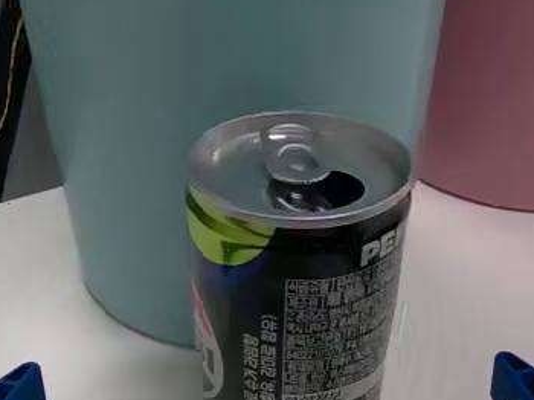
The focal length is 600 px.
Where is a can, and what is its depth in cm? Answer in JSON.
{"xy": [298, 312], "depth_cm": 12.8}
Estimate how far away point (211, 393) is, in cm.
15.7
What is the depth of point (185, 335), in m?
0.226
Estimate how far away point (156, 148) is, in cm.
18.0
